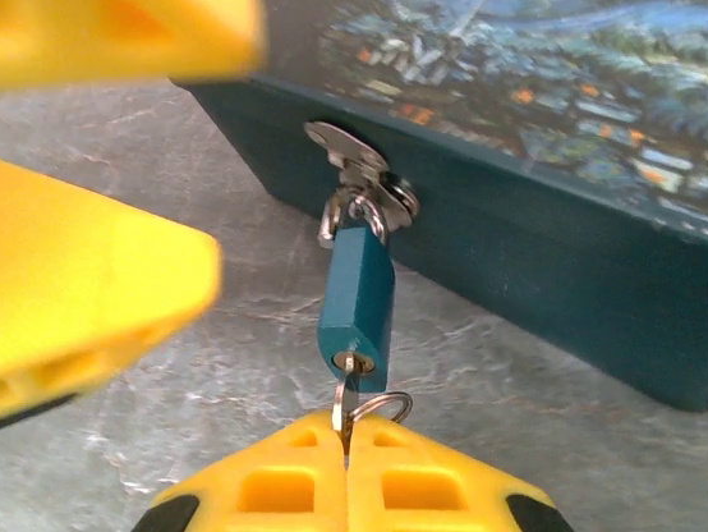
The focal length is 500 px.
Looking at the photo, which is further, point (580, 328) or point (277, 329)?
point (277, 329)

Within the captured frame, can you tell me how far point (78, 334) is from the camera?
8.3cm

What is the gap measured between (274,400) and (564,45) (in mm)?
122

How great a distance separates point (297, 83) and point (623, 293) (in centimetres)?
7.7

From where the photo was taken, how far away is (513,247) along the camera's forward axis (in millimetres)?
102

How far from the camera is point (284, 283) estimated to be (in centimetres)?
17.6

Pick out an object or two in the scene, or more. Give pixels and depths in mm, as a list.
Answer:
- small silvery key (343, 411): 89 mm
- metal hasp (358, 160): 109 mm
- teal padlock (357, 308): 90 mm

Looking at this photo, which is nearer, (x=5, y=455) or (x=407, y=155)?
(x=407, y=155)

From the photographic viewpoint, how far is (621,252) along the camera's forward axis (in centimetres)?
7.9

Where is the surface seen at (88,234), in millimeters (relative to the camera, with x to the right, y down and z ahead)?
(-50, -6, 92)

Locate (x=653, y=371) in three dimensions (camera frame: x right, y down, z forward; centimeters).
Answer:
(6.6, 2.3, 11.0)

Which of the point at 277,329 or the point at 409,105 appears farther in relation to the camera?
the point at 277,329

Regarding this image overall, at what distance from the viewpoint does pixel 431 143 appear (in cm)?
8.7

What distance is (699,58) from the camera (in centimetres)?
7.6

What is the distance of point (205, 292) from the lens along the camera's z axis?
94 millimetres

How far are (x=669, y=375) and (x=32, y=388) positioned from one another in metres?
0.124

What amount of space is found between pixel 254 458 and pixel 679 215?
0.225ft

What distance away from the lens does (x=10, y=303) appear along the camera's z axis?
82 mm
